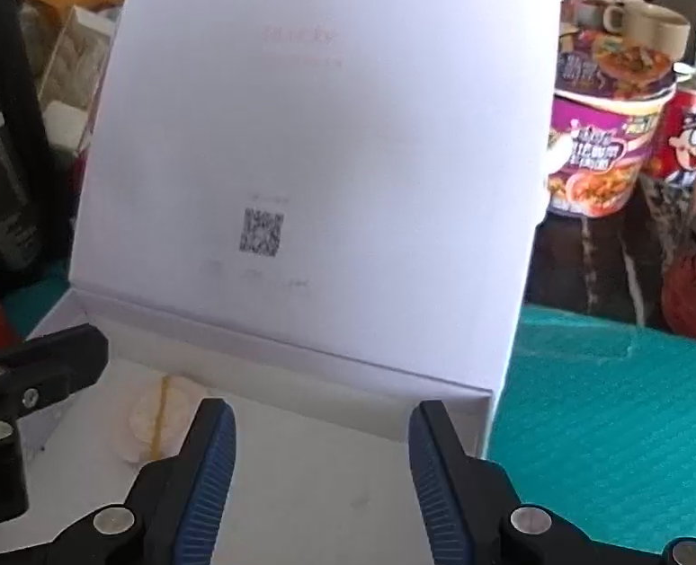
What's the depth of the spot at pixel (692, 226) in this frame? 0.263 m
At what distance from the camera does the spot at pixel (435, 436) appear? 0.103 m
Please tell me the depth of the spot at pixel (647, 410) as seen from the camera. 0.249 m
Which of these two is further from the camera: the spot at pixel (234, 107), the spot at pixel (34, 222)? the spot at pixel (34, 222)
